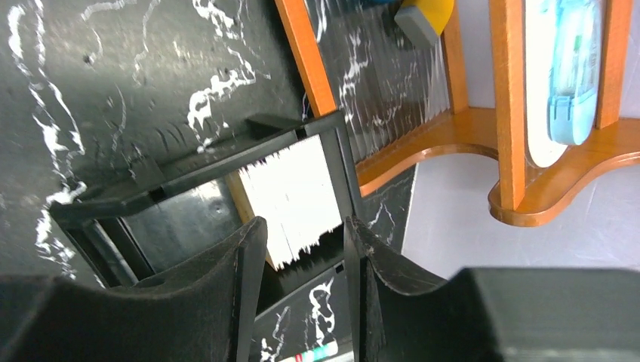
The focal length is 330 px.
### Compared with pixel (397, 57), is pixel (558, 198) closer to the camera?
yes

### Compared with pixel (447, 22), is pixel (75, 241) closer to the camera?
yes

### Compared with pixel (474, 182), is pixel (159, 258) closer to the camera?
yes

### How far is pixel (138, 157) located from pixel (75, 241)? Use mm.
67

### Work out how far pixel (138, 157) is from the camera's viewpoint. Use mm.
229

### How far off is pixel (558, 198) from pixel (474, 182)? Use mm.
159

### Straight-line distance, pixel (159, 258) to pixel (447, 22)? Use mm.
325

